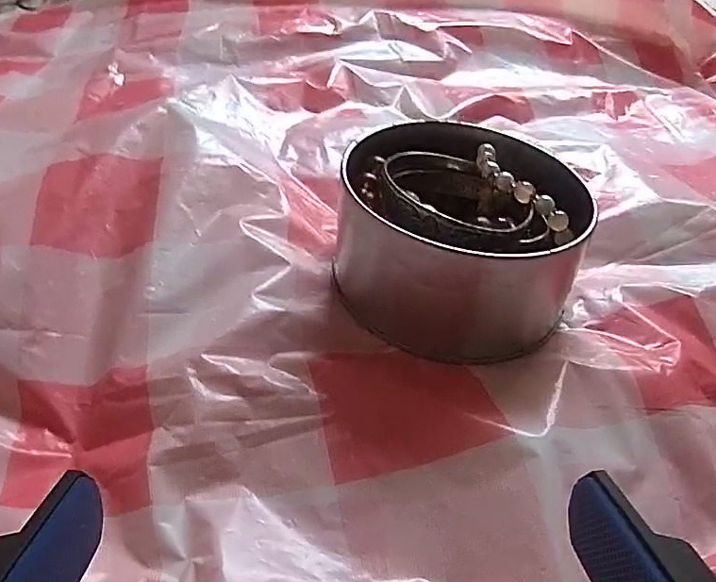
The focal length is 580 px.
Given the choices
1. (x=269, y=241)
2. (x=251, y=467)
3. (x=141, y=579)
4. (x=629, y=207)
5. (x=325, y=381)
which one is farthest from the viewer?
(x=629, y=207)

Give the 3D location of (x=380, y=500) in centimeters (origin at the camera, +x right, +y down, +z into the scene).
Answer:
(0.7, 6.3, 16.7)

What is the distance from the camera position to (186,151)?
262 mm

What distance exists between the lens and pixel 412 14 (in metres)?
0.429

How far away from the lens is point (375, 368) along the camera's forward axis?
0.201 meters

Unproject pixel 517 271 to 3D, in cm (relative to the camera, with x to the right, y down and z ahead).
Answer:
(5.2, -0.7, 18.4)

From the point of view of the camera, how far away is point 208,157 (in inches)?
10.38

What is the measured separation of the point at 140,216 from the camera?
0.233 m

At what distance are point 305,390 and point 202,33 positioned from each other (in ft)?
0.987

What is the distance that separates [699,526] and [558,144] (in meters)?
0.229

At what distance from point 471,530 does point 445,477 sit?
0.019 m

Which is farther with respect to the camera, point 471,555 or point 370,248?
point 370,248

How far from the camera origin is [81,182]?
0.777ft

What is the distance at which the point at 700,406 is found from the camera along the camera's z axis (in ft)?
0.629

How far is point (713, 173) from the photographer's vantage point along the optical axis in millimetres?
304

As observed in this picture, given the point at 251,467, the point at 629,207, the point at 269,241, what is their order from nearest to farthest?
the point at 251,467
the point at 269,241
the point at 629,207

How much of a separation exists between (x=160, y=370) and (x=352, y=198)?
0.089 m

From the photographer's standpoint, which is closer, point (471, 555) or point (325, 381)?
point (471, 555)

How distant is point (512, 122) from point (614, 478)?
24.0 cm

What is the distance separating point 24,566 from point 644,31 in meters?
0.604

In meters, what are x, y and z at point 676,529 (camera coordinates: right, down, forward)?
(0.105, 0.076, 0.158)

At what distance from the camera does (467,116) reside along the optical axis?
34.2 cm

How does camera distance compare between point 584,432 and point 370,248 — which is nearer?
point 584,432
